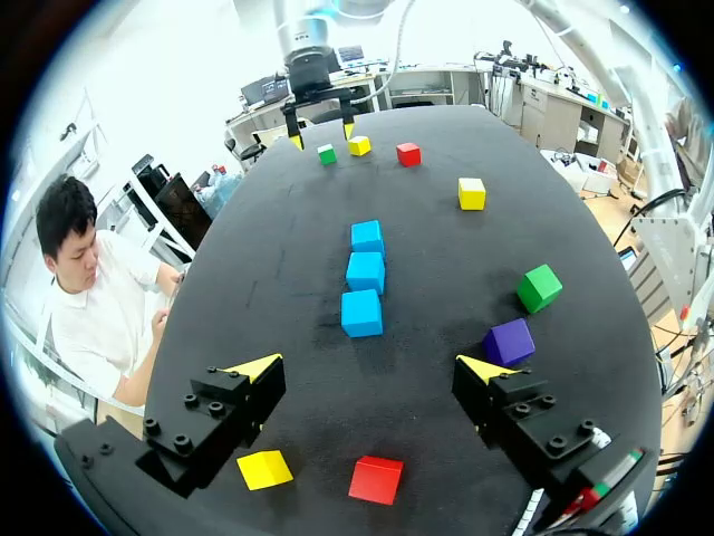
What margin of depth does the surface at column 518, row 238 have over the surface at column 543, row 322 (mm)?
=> 61 millimeters
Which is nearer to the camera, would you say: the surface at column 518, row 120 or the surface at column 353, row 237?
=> the surface at column 353, row 237
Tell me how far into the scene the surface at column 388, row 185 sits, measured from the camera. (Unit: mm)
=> 337 millimeters
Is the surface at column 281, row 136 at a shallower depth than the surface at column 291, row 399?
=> nope
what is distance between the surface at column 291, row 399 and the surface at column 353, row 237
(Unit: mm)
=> 170 millimeters
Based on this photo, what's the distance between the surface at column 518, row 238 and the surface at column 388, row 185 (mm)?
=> 200 millimeters
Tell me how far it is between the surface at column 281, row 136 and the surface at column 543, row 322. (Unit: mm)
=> 845 millimeters
